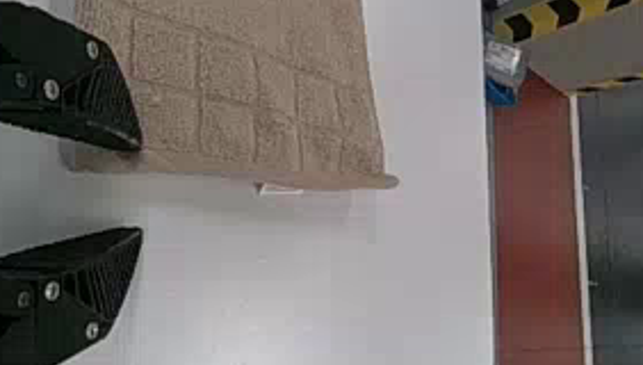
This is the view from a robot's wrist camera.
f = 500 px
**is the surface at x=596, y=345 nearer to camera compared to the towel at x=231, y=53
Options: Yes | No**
No

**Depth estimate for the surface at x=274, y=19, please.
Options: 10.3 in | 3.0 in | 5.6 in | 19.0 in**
10.3 in

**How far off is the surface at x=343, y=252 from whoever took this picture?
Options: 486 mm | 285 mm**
285 mm

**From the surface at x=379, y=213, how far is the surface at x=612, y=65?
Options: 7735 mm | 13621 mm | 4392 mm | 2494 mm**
2494 mm

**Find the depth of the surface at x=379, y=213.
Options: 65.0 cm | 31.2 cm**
31.2 cm

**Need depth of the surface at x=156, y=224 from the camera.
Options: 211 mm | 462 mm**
211 mm

